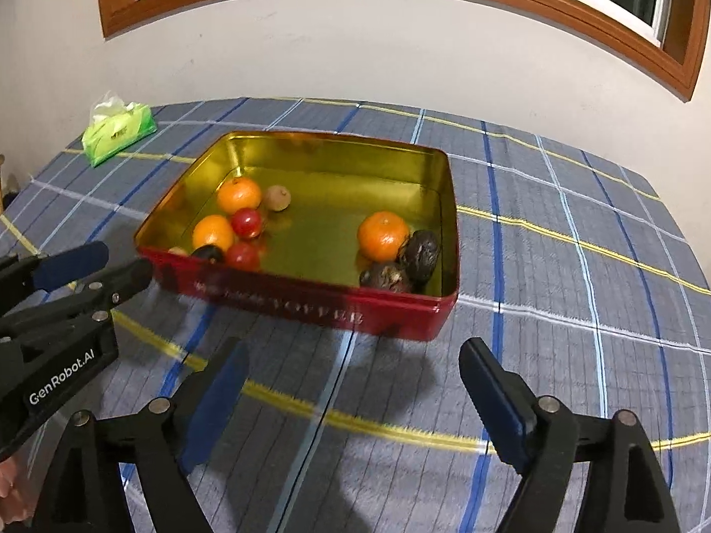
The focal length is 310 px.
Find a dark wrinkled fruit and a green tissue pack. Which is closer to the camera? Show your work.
Dark wrinkled fruit: pixel (387, 276), depth ~ 21.3 cm
Green tissue pack: pixel (117, 126), depth ~ 36.6 cm
Comparison: 21.3 < 36.6
Closer: dark wrinkled fruit
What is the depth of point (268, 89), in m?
0.614
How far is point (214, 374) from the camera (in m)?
0.082
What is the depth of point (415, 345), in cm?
20.4
